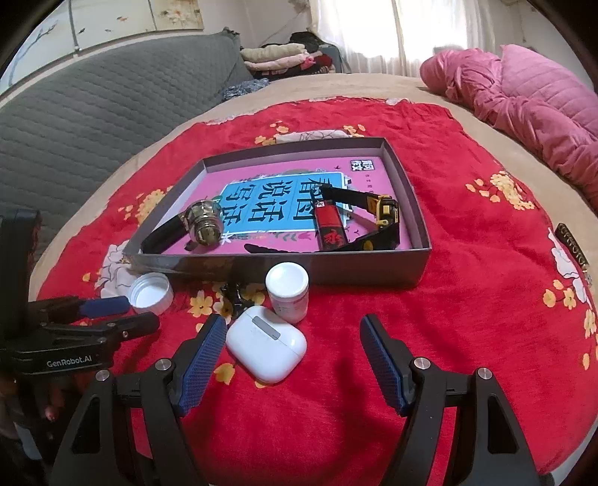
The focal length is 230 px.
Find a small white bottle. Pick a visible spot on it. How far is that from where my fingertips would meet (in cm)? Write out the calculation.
Where the fingertips would meet: at (296, 320), depth ≈ 12.9 cm
Small white bottle: at (288, 286), depth ≈ 14.1 cm
Ahead = object depth - fingertip depth = 14.1 - 12.9 = 1.2 cm
Right of the fingertips ≈ -0.5 cm
Down from the fingertips ≈ -1.8 cm
Distance = √(ahead² + right² + down²) = √(1.2² + (-0.5)² + (-1.8)²) = 2.2 cm
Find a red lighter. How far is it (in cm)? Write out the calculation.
Position in the image: (329, 228)
Edges: (316, 227), (342, 222)
Size in the image = √((342 - 316)² + (227 - 222)²) = 26 px
Actual size ≈ 2.4 cm
Depth = focal length · actual size / size in the image = 230 · 2.4 / 26 = 21.2 cm
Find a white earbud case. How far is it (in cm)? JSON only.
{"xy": [265, 344], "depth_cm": 14.4}
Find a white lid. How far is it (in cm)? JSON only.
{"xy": [151, 292], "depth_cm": 21.1}
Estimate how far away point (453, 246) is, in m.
0.179
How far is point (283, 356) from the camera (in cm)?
13.8
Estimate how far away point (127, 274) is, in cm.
22.2
